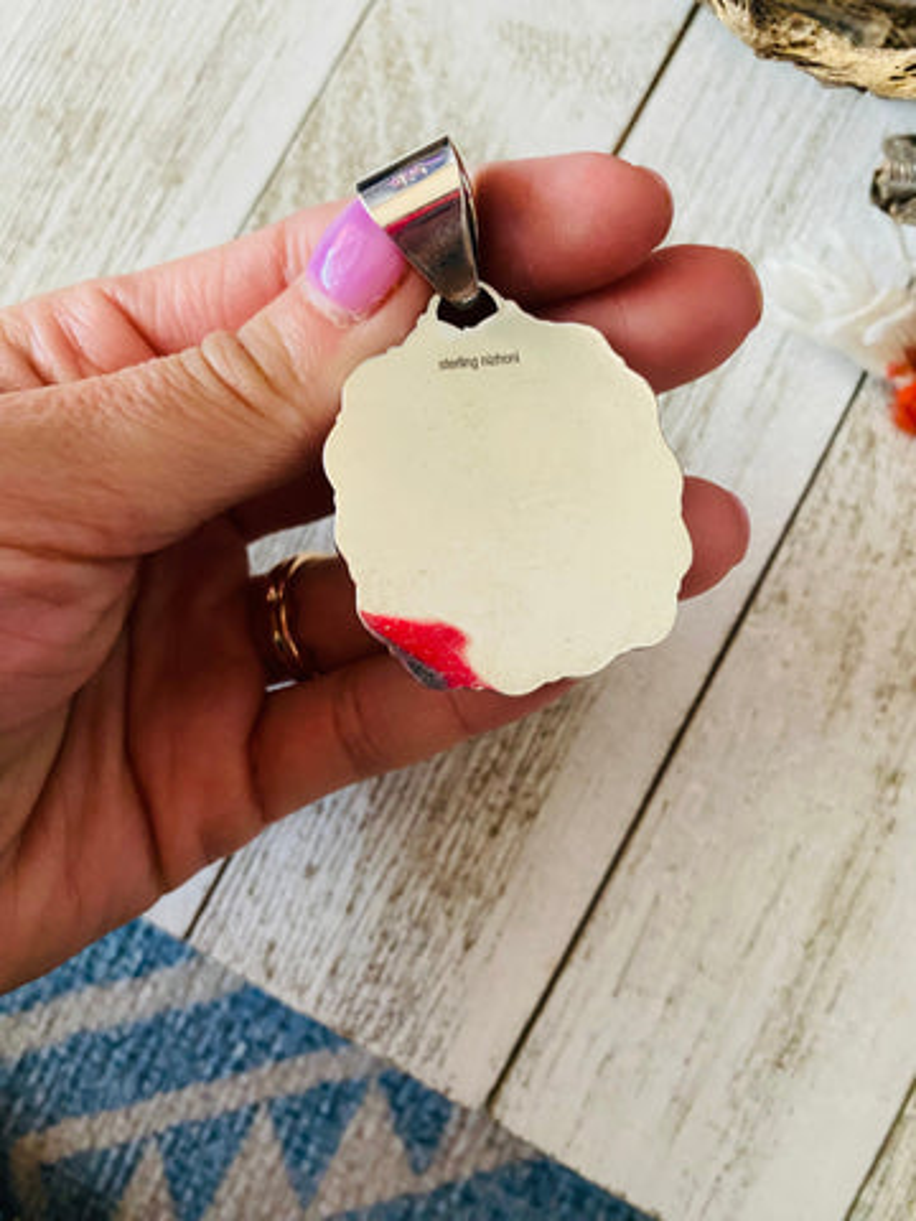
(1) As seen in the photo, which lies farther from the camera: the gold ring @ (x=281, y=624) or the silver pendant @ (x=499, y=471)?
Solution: the gold ring
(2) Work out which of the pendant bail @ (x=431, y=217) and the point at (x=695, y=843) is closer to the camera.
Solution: the pendant bail @ (x=431, y=217)
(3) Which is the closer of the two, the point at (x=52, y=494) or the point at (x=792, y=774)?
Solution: the point at (x=52, y=494)
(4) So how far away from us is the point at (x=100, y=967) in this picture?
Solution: 29 centimeters
